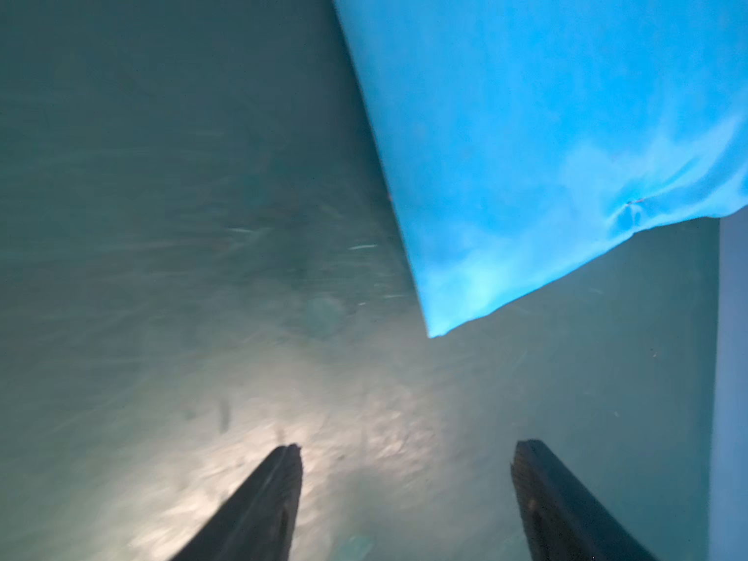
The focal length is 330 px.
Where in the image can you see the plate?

Can't see any plate.

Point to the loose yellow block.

No loose yellow block in this image.

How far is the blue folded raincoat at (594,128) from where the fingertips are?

~13.4 cm.

